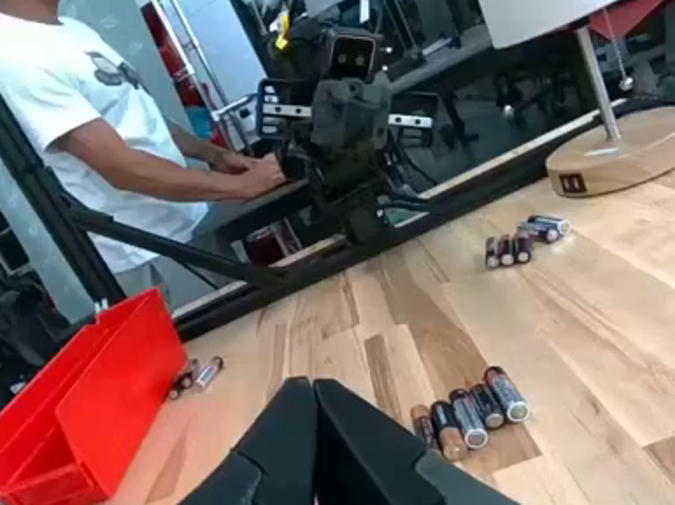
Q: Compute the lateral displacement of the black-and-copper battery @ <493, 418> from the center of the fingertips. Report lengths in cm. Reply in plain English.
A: Something like 13.1 cm right.
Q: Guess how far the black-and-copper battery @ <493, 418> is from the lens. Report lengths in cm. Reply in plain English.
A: Approximately 35.5 cm.
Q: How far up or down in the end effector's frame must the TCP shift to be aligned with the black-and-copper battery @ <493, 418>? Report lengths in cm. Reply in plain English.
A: Move the gripper 13.5 cm down.
